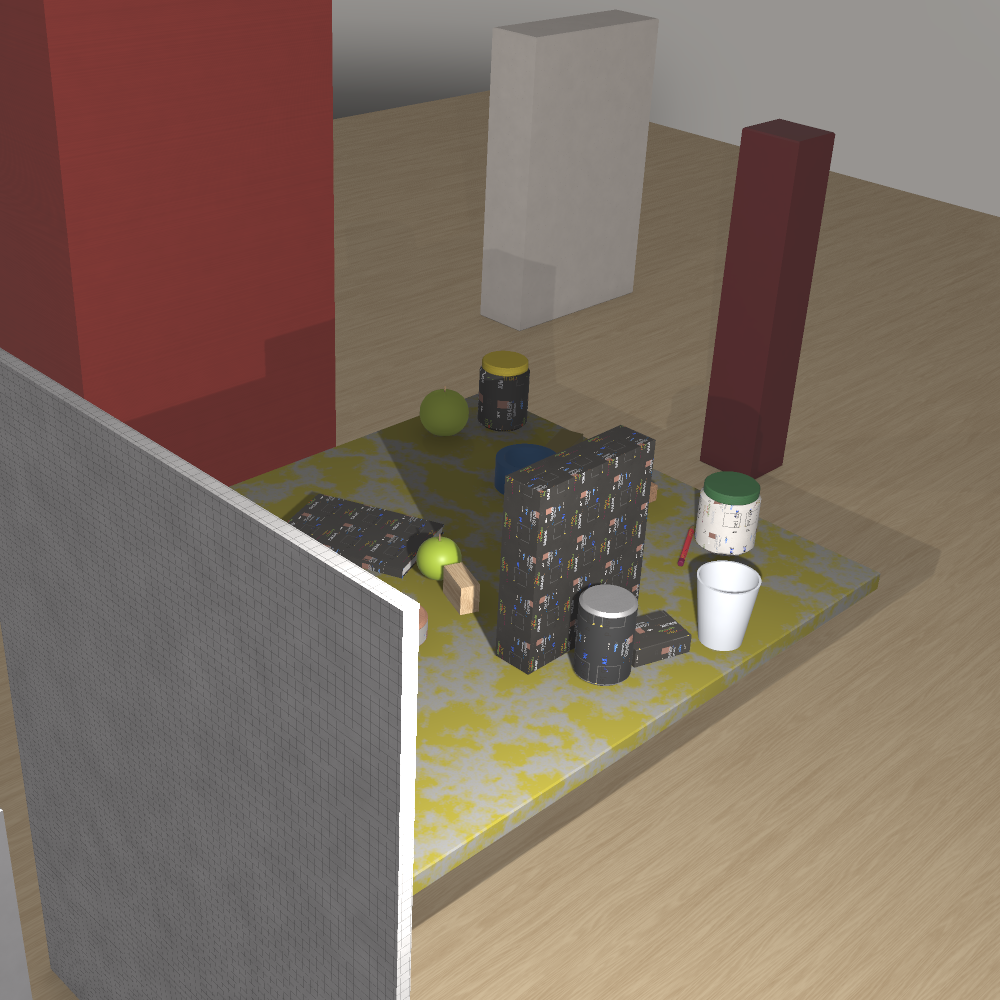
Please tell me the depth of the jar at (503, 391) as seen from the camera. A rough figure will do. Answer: 239 centimetres
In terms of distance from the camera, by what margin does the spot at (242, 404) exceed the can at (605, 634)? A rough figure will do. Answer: 187 centimetres
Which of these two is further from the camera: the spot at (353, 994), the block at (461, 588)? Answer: the block at (461, 588)
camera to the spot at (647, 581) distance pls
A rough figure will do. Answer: 203 centimetres
